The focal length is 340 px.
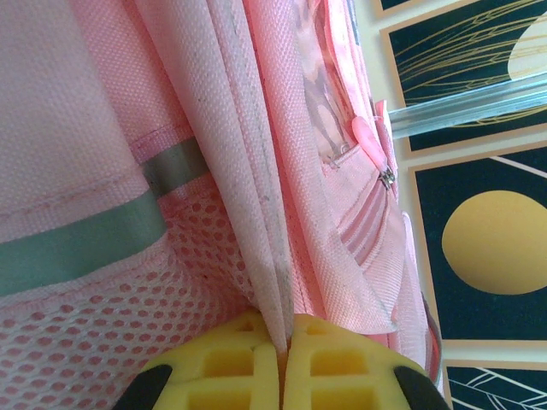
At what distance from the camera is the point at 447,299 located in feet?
1.902

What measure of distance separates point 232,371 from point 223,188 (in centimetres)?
3.9

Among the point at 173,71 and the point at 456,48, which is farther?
the point at 456,48

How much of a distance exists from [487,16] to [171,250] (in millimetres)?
565

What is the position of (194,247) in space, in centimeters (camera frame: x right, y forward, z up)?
(-1.7, 7.3, -0.9)

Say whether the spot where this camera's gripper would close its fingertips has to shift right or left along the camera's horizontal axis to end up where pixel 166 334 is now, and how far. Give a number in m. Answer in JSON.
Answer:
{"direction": "left", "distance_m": 0.024}

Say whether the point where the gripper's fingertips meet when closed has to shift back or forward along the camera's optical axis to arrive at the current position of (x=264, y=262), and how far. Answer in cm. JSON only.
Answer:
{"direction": "back", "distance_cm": 2.6}

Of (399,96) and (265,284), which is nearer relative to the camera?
(265,284)

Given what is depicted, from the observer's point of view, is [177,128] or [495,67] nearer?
[177,128]

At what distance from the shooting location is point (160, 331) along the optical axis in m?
0.070

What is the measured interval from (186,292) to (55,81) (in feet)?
0.151

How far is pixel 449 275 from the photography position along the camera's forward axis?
588 millimetres

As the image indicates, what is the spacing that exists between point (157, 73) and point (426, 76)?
61.2cm

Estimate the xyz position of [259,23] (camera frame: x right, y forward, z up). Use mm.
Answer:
(-3, 83, 46)

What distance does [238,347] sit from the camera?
7.2cm

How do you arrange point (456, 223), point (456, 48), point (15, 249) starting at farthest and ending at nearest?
point (456, 223) > point (456, 48) > point (15, 249)

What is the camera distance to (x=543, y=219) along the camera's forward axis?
548 millimetres

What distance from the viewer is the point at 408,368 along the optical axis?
0.208ft

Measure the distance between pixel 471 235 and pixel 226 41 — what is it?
0.641 m

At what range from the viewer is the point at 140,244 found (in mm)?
64

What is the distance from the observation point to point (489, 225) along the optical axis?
0.580 metres

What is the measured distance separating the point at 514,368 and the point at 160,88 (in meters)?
0.660

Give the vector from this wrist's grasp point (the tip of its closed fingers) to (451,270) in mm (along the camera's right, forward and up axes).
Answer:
(314, 494, -77)

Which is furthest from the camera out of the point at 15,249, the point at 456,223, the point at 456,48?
the point at 456,223

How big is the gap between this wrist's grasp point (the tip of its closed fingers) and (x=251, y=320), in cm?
1.3

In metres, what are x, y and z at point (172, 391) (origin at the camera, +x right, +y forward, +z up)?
(-0.017, 0.057, -0.031)

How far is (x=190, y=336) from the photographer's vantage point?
0.073 meters
